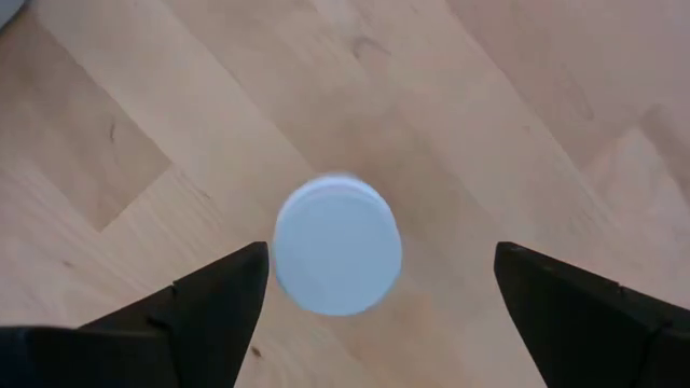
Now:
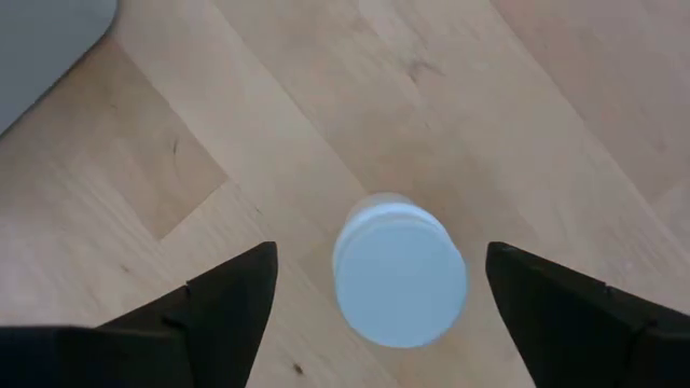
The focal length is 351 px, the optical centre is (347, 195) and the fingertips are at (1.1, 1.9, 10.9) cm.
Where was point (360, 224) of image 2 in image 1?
[300, 197]
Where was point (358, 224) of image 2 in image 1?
[297, 198]
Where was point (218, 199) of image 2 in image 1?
[162, 186]
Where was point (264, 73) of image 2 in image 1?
[204, 53]
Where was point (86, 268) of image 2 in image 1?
[22, 267]
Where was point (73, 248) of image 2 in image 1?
[8, 246]
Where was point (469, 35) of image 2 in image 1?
[412, 13]
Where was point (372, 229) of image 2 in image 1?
[311, 201]
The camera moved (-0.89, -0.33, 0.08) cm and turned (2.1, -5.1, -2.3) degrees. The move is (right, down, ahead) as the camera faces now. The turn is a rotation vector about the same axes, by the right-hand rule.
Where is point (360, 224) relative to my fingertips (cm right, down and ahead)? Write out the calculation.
In image 1: (300, 197)
Lens distortion: small
With the camera's turn undone = (300, 197) rotated by (-2.1, 5.1, 2.3) degrees = (331, 209)
Shift in x = 331 - 360 = -29 px
Pixels from centre = 331 - 347 = -16 px
Depth = (focal length * move right - pixels from centre * move ahead) / shift = (351 * (-0.89) - (-16) * 0.08) / (-29) = (-312.39 - (-1.28)) / (-29) = -311.11 / (-29) = 10.7 cm
Right of the camera = (x - centre x) * depth / focal length = (360 - 347) * 10.7 / 351 = 0.4 cm
Down from the camera = (y - centre y) * depth / focal length = (224 - 195) * 10.7 / 351 = 0.9 cm
Offset = (right, down, depth) - fingertips = (0.4, 0.9, 10.7) - (1.1, 1.9, 10.9) = (-0.7, -1.0, -0.2) cm
Between the fingers? yes
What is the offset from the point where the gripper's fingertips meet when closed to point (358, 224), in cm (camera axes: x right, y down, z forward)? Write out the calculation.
In image 1: (297, 198)
Lens distortion: small
With the camera's turn undone = (297, 198) rotated by (-2.1, 5.1, 2.3) degrees = (328, 209)
Shift in x = 328 - 358 = -30 px
Pixels from centre = 328 - 347 = -19 px
Depth = (focal length * move right - pixels from centre * move ahead) / shift = (351 * (-0.89) - (-19) * 0.08) / (-30) = (-312.39 - (-1.52)) / (-30) = -310.87 / (-30) = 10.4 cm
Right of the camera = (x - centre x) * depth / focal length = (358 - 347) * 10.4 / 351 = 0.3 cm
Down from the camera = (y - centre y) * depth / focal length = (224 - 195) * 10.4 / 351 = 0.9 cm
Offset = (right, down, depth) - fingertips = (0.3, 0.9, 10.4) - (1.1, 1.9, 10.9) = (-0.8, -1.0, -0.5) cm
Between the fingers? maybe
